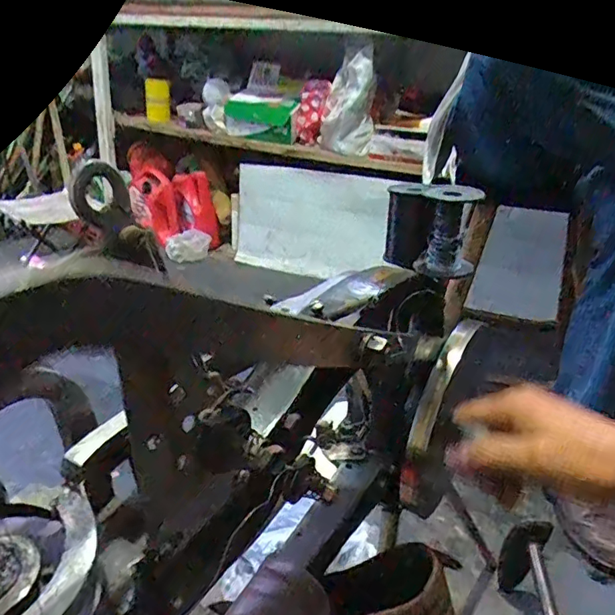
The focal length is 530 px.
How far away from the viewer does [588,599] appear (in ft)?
2.751

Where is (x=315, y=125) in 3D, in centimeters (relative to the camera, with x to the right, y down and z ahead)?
(2.1, -50.7, 147.2)

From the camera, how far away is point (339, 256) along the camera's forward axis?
1802 mm

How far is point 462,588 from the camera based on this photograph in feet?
2.673

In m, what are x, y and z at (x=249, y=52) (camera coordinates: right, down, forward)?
(-0.156, -0.680, 1.413)

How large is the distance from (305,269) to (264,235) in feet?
0.625

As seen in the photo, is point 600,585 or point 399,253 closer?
point 399,253

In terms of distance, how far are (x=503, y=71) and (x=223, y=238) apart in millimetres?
1351

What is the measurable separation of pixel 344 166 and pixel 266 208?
308mm

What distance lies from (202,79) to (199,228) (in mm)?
497

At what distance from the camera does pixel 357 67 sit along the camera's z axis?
126.3 cm

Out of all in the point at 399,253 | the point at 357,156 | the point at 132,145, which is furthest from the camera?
the point at 132,145

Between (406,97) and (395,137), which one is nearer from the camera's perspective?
(406,97)

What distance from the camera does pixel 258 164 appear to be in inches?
63.94

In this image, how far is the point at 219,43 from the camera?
1.422m

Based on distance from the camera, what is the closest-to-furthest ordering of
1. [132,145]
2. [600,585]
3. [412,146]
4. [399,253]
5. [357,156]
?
[399,253]
[600,585]
[412,146]
[357,156]
[132,145]

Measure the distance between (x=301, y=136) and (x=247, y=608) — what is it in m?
1.389

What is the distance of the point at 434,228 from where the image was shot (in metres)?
0.367

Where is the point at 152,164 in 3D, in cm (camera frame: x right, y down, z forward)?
(-50.7, -46.7, 172.6)

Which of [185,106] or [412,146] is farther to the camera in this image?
[185,106]

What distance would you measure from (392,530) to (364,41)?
1.091m

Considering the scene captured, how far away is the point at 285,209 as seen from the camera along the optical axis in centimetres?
172.3

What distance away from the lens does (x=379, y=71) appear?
125.8 cm
